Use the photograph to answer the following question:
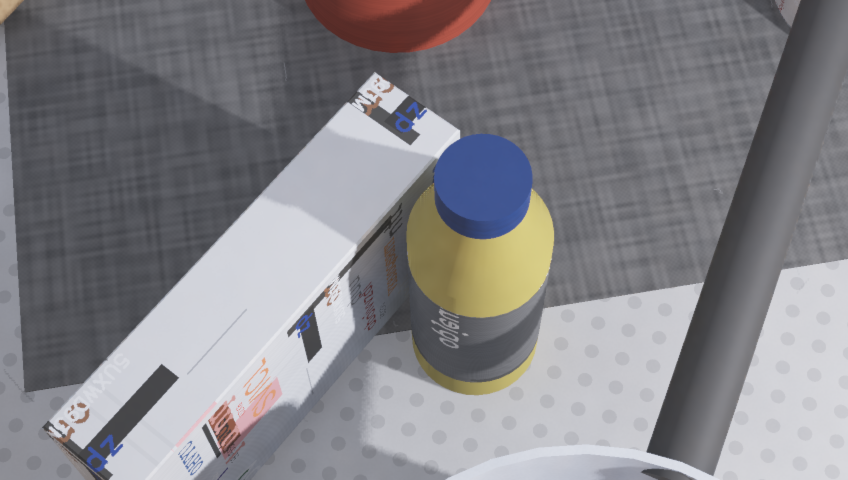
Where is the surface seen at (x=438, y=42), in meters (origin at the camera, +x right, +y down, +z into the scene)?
(0.006, -0.084, 0.615)

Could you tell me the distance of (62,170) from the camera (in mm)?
594

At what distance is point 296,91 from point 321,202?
0.135 meters

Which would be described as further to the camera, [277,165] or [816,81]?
[277,165]

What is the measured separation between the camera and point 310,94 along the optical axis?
608mm

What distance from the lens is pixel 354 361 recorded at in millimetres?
558

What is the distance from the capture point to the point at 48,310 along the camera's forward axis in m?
0.568

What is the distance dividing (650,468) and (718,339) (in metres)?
0.046

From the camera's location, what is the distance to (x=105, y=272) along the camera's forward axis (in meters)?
0.575

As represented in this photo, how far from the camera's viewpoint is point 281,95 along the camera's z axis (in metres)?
0.608

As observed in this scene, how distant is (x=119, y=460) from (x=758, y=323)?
20.5cm

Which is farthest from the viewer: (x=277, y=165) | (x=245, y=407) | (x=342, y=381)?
(x=277, y=165)

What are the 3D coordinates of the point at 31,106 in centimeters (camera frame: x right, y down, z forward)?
(-16.5, -5.6, 60.7)

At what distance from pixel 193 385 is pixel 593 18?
10.29 inches

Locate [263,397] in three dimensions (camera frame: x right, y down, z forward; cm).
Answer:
(-5.5, 5.4, 49.2)

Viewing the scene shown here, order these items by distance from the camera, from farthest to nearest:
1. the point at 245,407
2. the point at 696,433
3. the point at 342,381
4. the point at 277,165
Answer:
the point at 277,165 → the point at 342,381 → the point at 245,407 → the point at 696,433

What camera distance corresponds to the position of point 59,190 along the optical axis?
23.24 inches

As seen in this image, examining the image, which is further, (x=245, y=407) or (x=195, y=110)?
(x=195, y=110)

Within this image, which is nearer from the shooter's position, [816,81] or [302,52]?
[816,81]

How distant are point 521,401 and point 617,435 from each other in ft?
0.126

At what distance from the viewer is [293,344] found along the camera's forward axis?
485 mm

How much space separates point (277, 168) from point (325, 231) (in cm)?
11.9

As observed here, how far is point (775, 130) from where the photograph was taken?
46.9 centimetres
